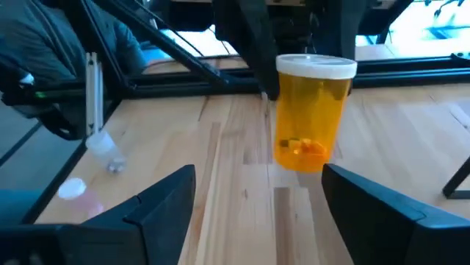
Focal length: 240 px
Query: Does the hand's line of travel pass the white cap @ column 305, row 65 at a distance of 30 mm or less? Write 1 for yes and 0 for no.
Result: 0
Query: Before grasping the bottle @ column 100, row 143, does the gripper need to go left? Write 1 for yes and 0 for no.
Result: 1
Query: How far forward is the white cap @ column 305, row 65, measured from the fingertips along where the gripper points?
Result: 3.0 cm
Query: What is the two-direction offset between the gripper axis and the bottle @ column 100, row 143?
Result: 20.5 cm to the left; 7.5 cm down
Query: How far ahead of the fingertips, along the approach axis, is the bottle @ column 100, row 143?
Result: 20.6 cm
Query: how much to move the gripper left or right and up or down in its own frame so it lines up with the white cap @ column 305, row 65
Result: 2.3 cm to the right; 4.5 cm up
